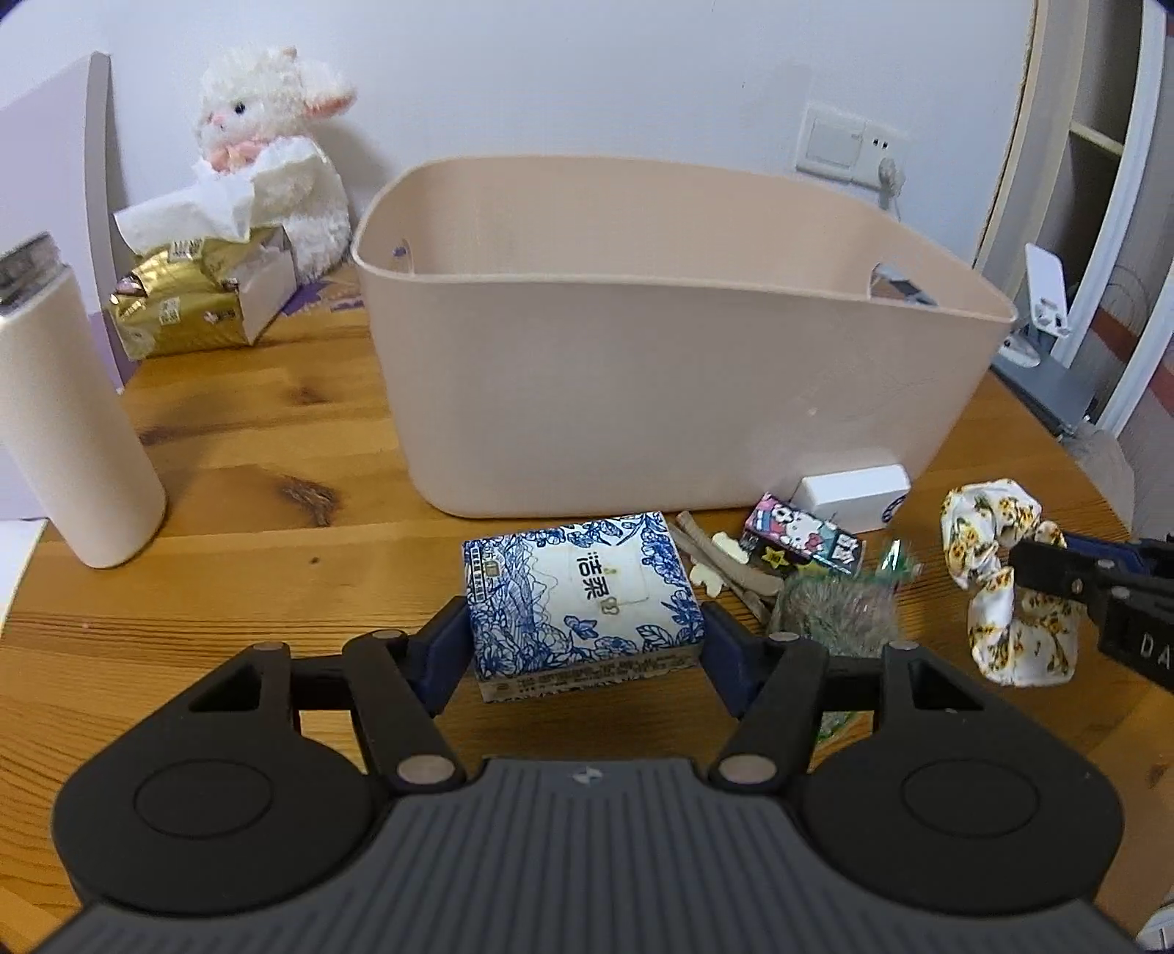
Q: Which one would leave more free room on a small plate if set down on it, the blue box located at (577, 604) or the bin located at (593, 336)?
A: the blue box
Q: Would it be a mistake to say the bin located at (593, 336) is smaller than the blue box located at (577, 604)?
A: yes
